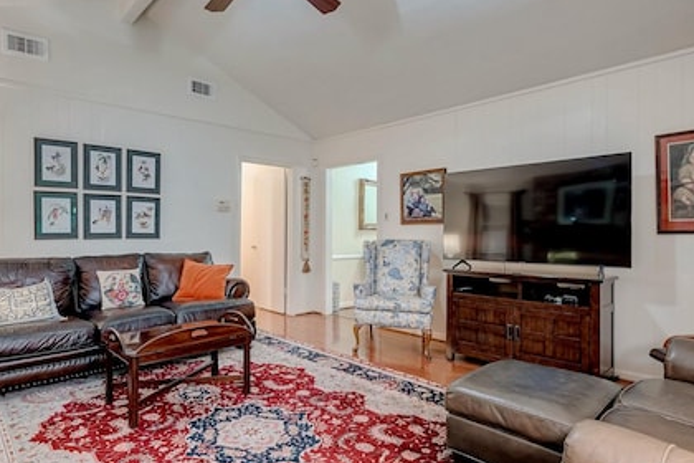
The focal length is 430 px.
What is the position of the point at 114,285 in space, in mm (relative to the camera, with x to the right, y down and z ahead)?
(-2113, 485, 3663)

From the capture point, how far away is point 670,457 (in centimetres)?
110

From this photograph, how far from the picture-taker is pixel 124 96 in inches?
168

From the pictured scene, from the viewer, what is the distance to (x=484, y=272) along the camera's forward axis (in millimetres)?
4054

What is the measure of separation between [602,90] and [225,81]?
3.88 metres

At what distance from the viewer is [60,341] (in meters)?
2.83

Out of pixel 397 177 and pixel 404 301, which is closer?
pixel 404 301

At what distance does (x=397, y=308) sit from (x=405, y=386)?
1.05 metres

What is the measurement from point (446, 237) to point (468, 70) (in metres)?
1.57

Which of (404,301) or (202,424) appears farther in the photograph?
(404,301)

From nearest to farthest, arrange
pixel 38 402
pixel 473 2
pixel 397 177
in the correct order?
1. pixel 38 402
2. pixel 473 2
3. pixel 397 177

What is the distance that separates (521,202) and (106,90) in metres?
4.12

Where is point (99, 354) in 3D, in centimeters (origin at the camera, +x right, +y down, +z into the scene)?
(-187, 93, 305)

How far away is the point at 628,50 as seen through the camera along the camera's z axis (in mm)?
3446

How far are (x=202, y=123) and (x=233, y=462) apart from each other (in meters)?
3.91

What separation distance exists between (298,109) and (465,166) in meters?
2.24

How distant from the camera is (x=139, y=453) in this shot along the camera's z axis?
207 cm

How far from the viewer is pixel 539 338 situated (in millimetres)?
3557

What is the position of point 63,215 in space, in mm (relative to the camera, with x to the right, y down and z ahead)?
(-2745, -153, 3852)

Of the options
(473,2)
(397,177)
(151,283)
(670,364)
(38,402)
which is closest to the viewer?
(670,364)

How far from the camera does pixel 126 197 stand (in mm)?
4265

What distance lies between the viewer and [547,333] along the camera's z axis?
3519mm

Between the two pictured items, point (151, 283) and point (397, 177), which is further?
point (397, 177)
